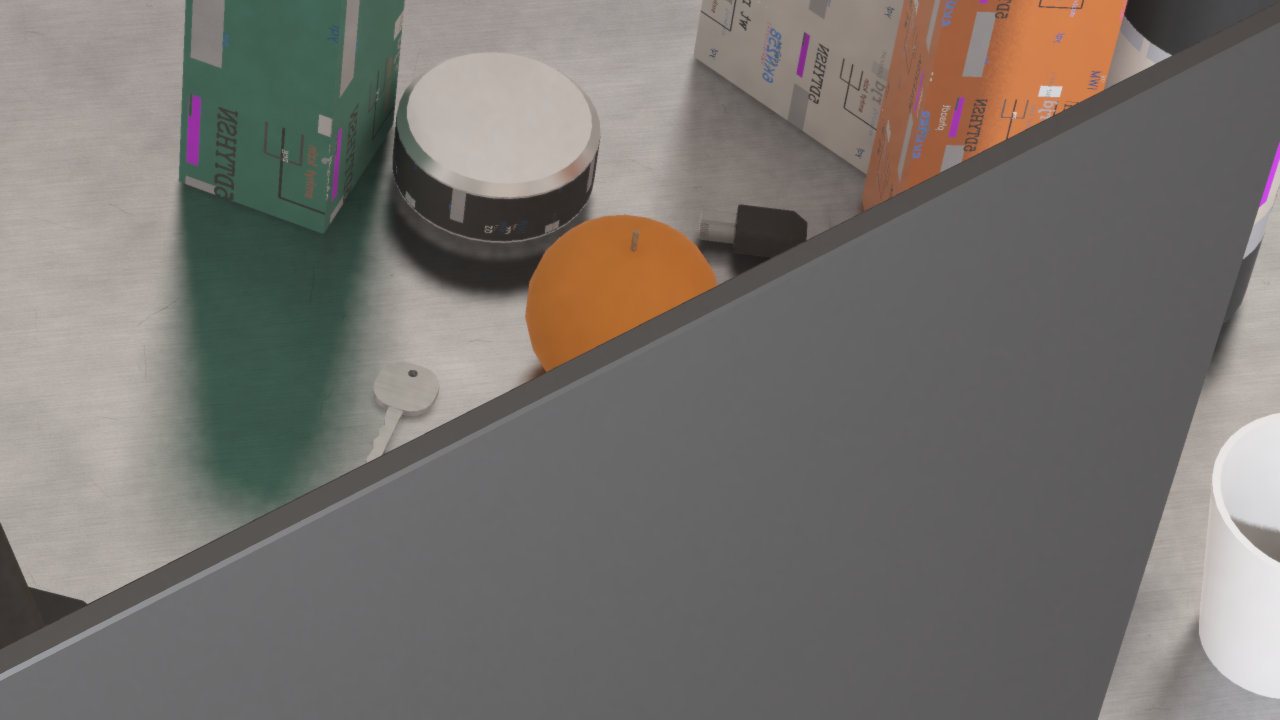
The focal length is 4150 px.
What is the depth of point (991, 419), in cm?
119.5
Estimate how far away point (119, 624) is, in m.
0.968
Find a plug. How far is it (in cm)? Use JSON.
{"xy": [754, 229], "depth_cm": 172.0}
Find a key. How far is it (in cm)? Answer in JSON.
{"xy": [402, 398], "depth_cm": 165.1}
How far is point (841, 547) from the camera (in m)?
1.187
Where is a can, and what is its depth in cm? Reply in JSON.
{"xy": [495, 147], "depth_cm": 170.6}
